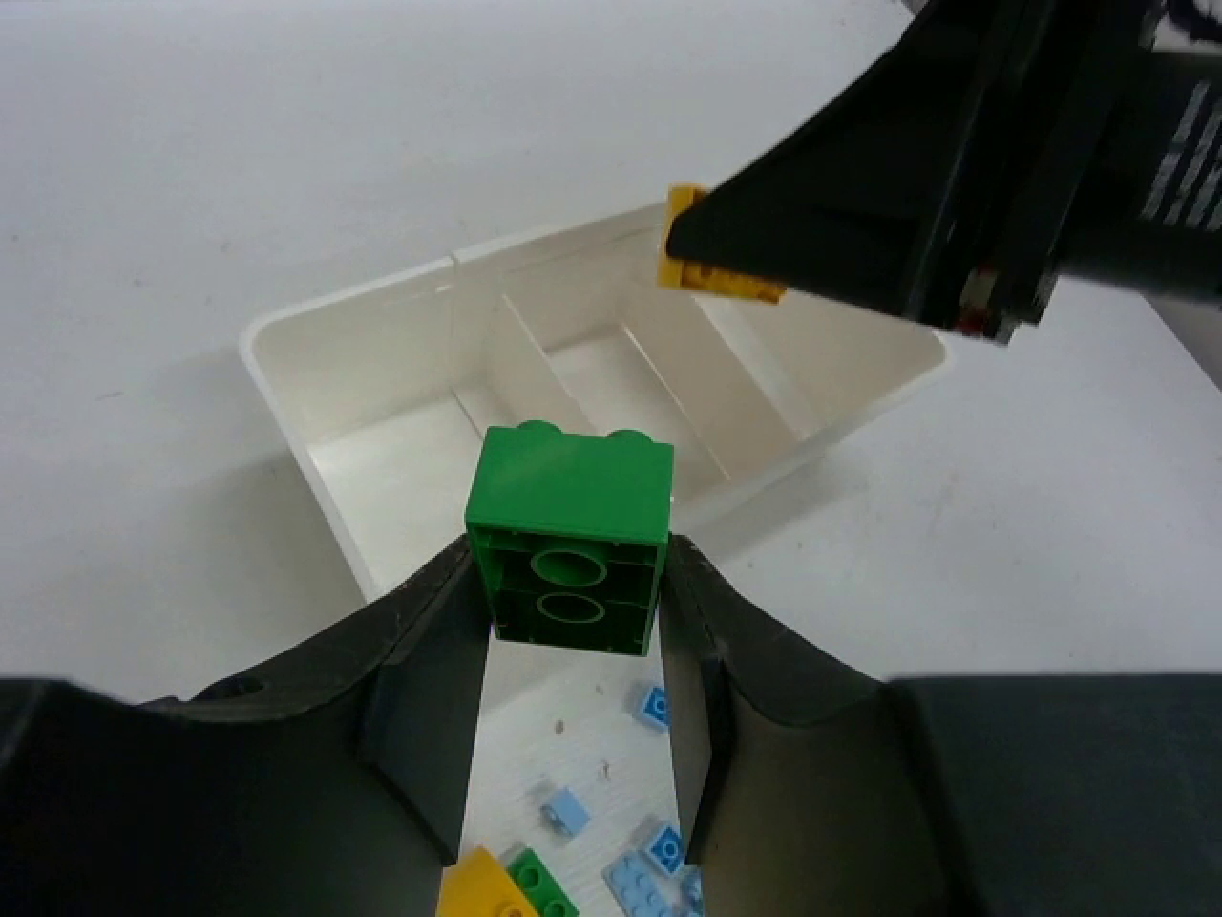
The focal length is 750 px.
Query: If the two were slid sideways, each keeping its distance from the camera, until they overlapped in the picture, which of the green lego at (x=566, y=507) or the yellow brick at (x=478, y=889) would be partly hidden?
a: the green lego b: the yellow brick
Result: b
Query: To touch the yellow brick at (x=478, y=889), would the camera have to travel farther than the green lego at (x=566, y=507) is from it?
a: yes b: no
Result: a
